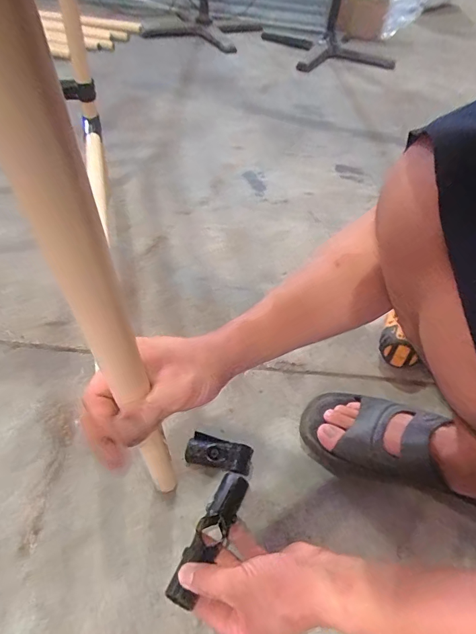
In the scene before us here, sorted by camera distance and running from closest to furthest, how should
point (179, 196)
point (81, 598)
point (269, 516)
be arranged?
point (81, 598), point (269, 516), point (179, 196)

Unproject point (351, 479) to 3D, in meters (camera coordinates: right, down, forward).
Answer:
(0.148, 0.211, 0.521)

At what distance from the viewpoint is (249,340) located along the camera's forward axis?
0.354 metres

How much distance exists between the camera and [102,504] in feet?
1.583

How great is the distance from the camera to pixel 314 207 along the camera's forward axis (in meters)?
0.962

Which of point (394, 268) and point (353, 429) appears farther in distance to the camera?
point (353, 429)

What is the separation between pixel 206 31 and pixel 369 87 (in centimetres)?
95.3

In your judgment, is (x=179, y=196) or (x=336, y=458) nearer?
(x=336, y=458)

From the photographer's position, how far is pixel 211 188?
3.210ft

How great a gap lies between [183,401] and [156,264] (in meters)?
0.517

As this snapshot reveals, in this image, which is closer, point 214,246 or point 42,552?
point 42,552

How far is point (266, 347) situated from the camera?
1.206ft

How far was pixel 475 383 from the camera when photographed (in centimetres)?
28.9

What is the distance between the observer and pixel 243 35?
1973 millimetres

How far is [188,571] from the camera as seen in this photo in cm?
37.9

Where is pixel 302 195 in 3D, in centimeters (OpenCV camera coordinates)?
(15.8, -30.0, 98.8)

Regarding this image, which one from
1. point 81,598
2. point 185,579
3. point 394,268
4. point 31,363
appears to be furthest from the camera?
point 31,363

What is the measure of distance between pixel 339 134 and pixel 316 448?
3.311 feet

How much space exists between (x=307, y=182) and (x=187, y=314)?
1.788 feet

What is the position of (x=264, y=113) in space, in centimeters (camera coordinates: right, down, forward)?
(8.8, -67.7, 133.9)

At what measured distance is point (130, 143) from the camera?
111.8 cm

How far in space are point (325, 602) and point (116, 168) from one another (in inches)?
40.31

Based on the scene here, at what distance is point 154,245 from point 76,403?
36.7cm
